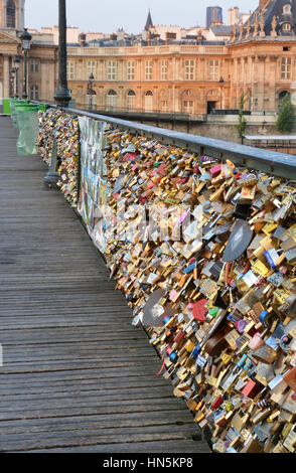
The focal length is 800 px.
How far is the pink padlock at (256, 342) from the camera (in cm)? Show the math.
Edges: (261, 336), (249, 348)
True span ≈ 7.8 cm
Span in pixels = √((261 − 249)² + (348 − 336)²) = 17 px
Distance from the camera = focal length × true span / span in pixels = 800 × 7.8 / 17 = 367.1 cm
